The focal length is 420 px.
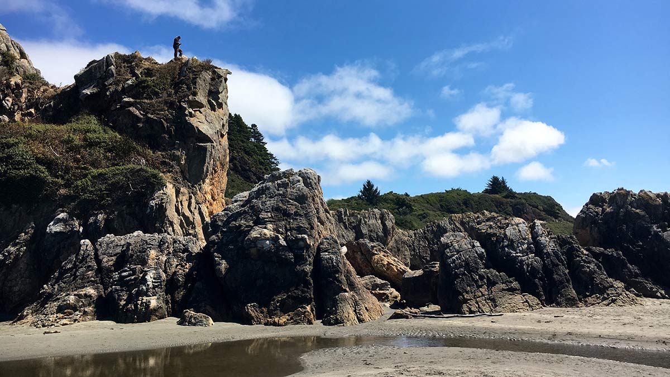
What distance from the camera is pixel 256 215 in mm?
22188

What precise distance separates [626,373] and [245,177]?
2016 inches

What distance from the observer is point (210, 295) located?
20328mm

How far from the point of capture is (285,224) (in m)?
21.7

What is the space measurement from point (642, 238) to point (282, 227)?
2096cm

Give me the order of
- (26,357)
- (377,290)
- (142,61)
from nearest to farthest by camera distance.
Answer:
(26,357)
(377,290)
(142,61)

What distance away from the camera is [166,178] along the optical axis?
28266 millimetres

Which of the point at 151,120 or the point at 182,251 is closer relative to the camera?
the point at 182,251

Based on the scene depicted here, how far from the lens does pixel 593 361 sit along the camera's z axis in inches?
466

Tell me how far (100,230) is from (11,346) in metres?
9.93

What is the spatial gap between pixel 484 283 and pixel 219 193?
2095cm

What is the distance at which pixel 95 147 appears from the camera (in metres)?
28.2

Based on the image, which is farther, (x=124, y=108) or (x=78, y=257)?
(x=124, y=108)

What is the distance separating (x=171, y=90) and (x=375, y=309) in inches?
925

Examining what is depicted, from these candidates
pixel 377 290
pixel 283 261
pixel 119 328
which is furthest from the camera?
pixel 377 290

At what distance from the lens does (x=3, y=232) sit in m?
23.5

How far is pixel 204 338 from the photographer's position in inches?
650

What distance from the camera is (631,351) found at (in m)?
13.0

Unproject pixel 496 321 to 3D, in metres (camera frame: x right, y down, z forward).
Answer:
(7.14, 5.87, 18.52)

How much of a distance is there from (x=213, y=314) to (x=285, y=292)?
11.5ft

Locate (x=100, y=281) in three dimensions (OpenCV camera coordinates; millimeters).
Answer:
(-10955, 4325, 19562)

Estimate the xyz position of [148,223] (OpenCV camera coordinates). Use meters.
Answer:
(-11.03, 2.04, 24.75)

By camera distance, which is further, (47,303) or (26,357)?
(47,303)
